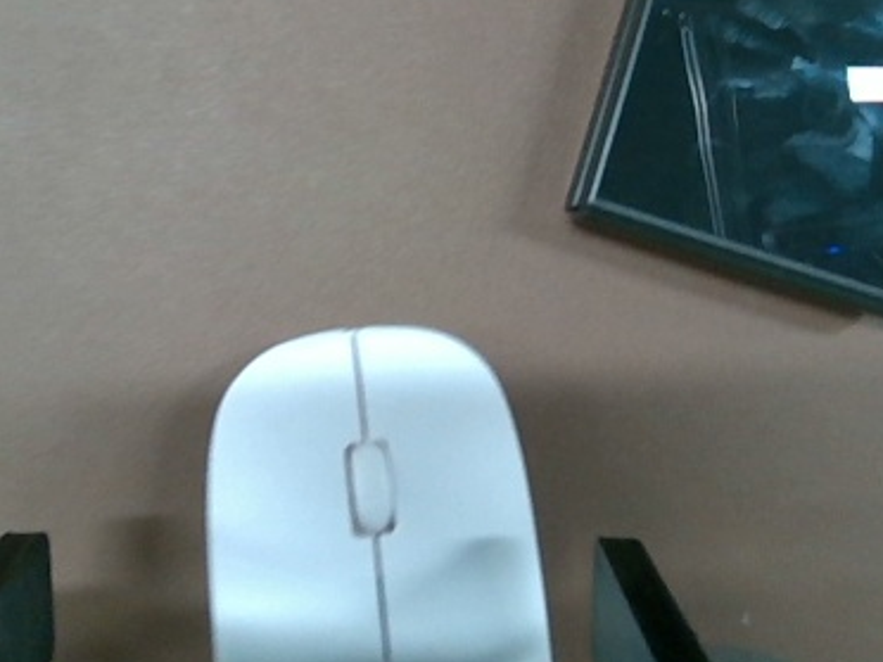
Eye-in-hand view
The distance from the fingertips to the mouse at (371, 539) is 0.6 inches.
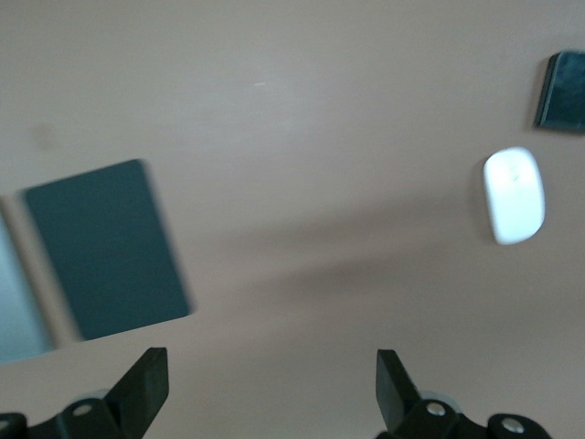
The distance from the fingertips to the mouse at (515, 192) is 15.0 inches.
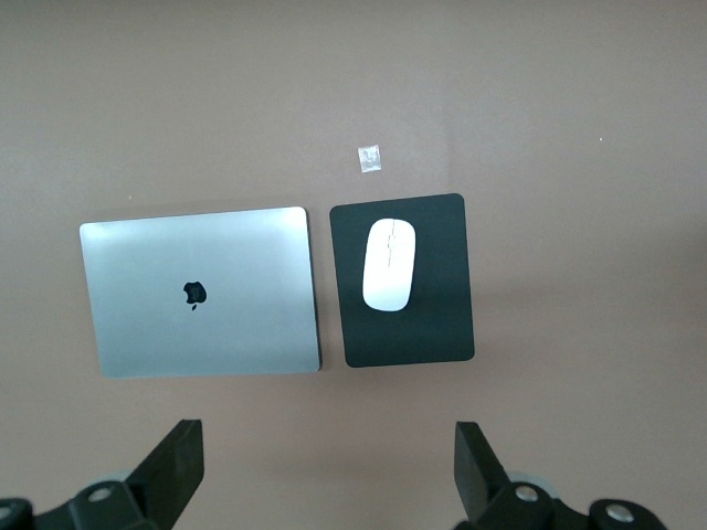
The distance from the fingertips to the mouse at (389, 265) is 13.9 inches.
